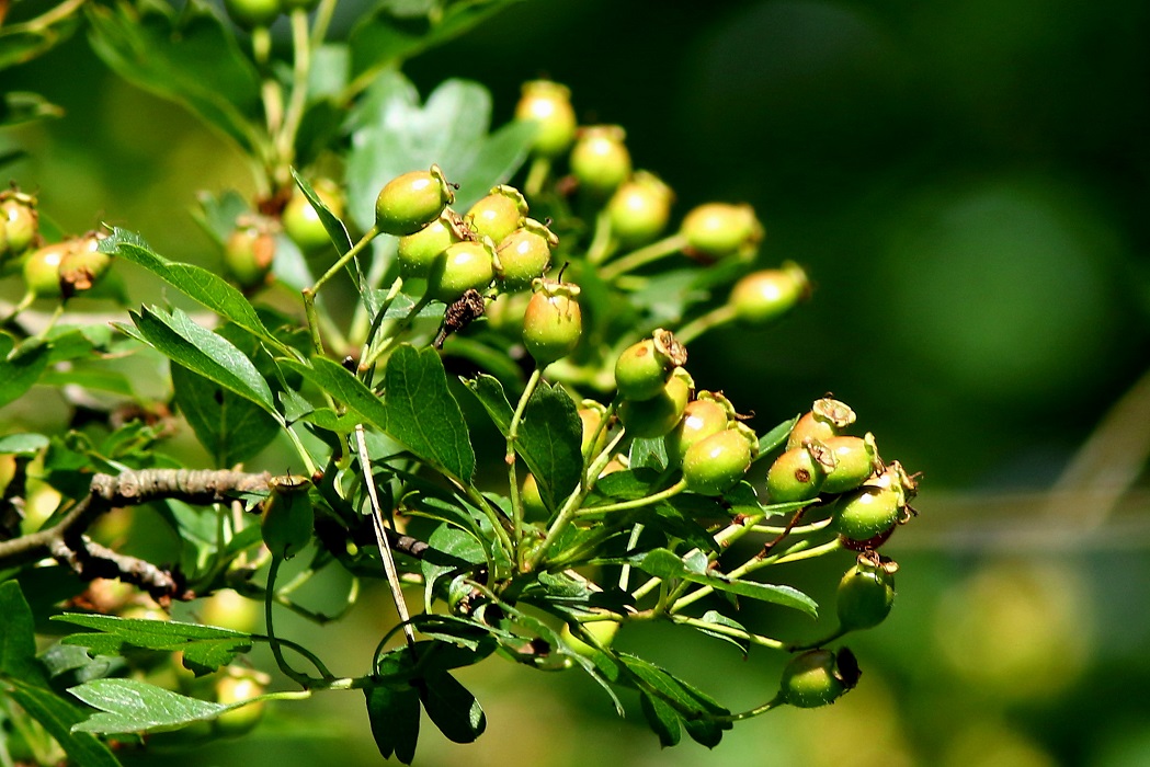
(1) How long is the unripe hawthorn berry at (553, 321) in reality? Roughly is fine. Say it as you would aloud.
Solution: one centimetre
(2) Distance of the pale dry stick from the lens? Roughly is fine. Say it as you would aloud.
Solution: twenty-four centimetres
